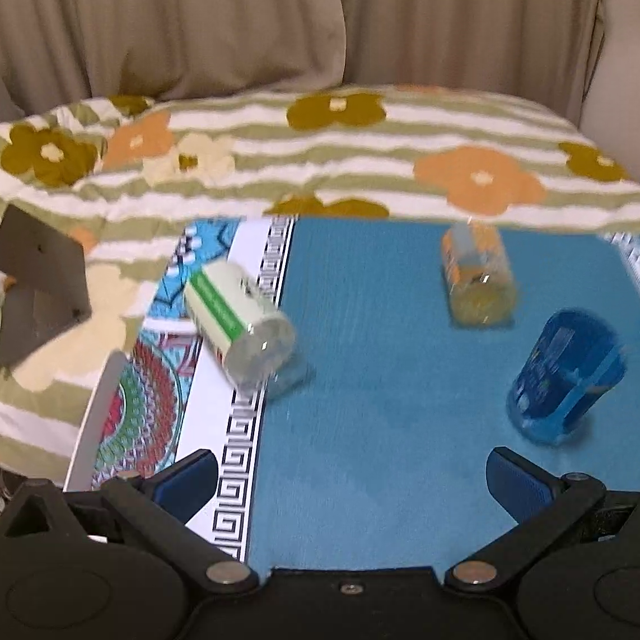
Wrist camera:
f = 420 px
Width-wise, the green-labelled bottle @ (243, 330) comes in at 2.2in.
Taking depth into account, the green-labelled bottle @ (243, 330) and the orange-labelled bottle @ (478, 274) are 7.2in apart.
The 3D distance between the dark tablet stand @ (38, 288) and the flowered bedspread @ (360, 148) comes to 28.4in.
